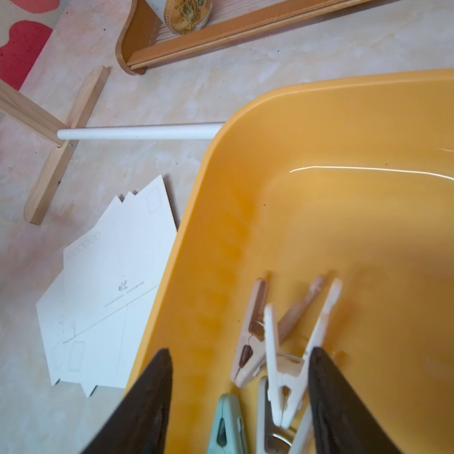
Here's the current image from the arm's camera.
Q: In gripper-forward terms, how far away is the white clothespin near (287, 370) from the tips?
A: 0.9 in
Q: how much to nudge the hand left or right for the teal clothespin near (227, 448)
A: left by 0.2 in
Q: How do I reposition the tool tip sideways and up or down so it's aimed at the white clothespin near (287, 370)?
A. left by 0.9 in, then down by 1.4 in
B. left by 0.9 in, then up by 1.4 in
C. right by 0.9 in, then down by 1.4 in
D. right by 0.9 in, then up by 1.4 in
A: C. right by 0.9 in, then down by 1.4 in
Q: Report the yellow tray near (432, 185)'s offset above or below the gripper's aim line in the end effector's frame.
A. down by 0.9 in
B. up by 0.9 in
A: B. up by 0.9 in
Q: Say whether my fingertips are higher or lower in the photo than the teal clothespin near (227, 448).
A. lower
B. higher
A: B. higher
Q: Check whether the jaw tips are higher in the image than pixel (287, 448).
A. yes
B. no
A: A. yes
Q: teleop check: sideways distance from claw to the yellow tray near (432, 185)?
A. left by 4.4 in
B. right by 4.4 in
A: B. right by 4.4 in
